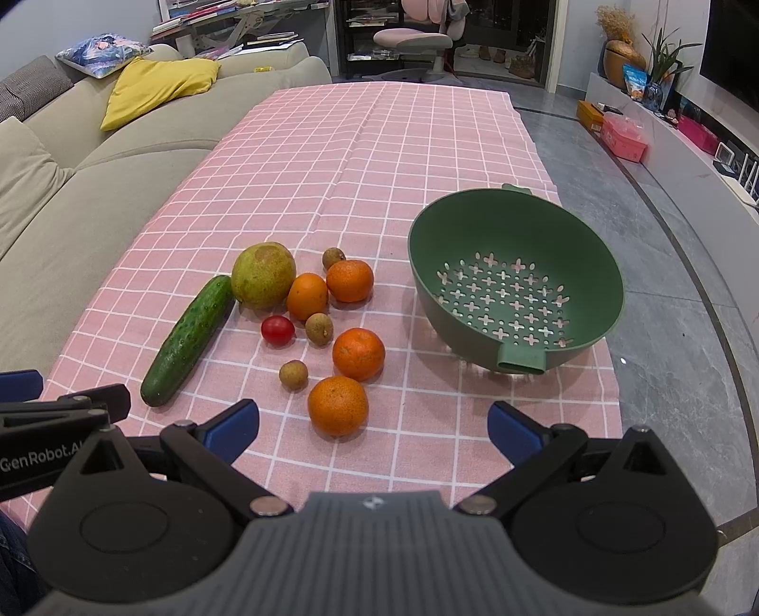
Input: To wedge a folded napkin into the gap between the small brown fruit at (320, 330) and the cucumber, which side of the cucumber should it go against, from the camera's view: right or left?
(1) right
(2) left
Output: 1
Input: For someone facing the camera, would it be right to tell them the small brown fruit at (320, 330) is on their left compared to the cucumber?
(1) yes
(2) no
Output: 1
